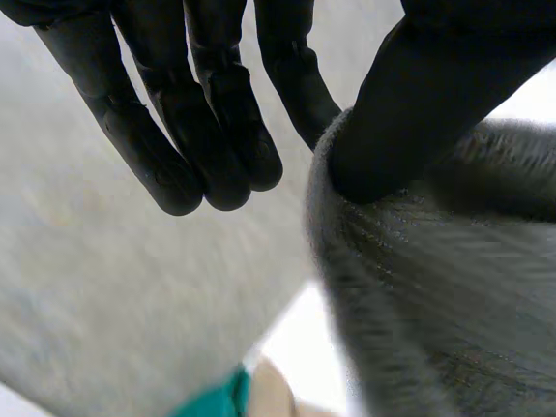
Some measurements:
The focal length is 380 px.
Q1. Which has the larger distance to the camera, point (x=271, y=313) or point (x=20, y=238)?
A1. Point (x=271, y=313).

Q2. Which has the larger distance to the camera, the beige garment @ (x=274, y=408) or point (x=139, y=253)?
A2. Point (x=139, y=253).

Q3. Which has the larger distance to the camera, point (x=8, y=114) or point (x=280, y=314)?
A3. Point (x=280, y=314).

